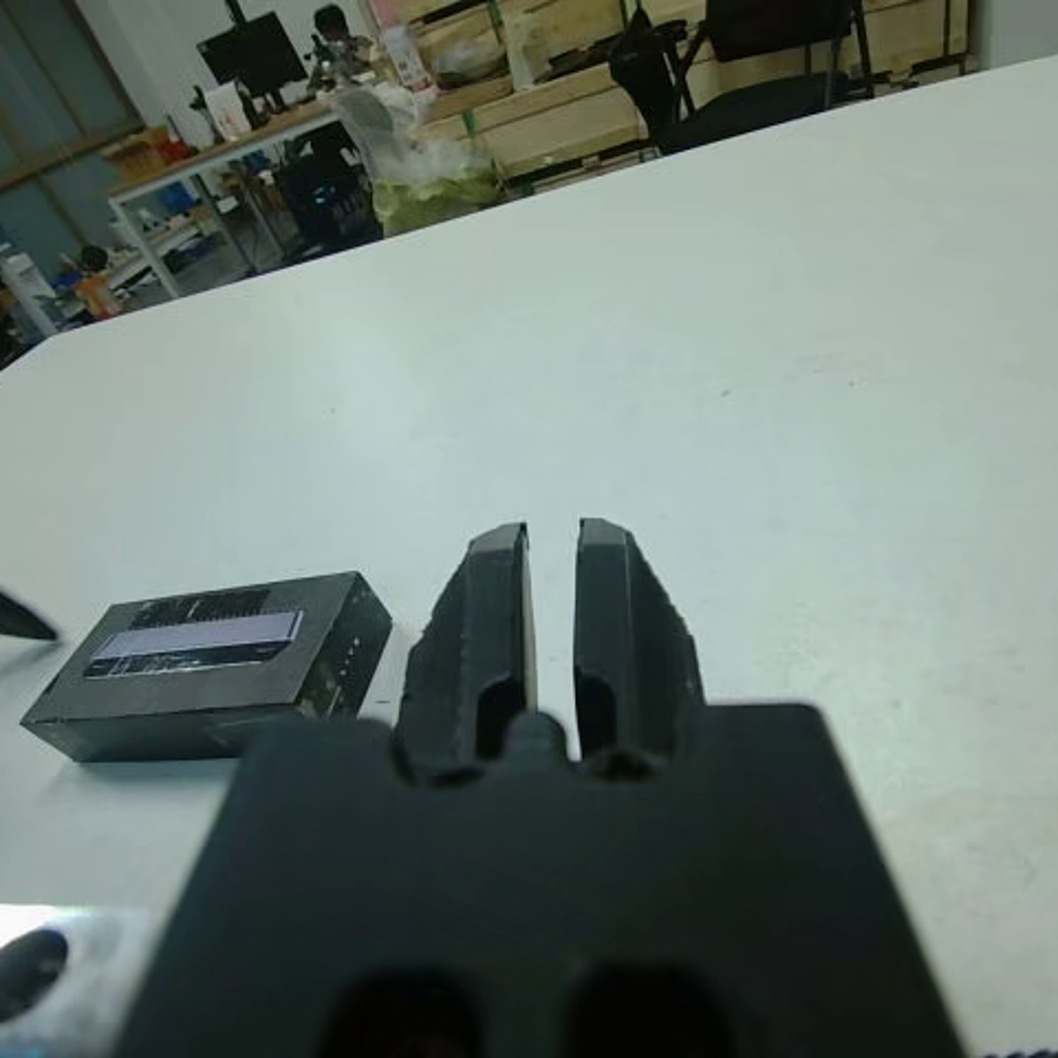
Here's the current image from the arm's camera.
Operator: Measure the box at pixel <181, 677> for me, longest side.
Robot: 122mm
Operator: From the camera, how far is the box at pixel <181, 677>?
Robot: 214mm
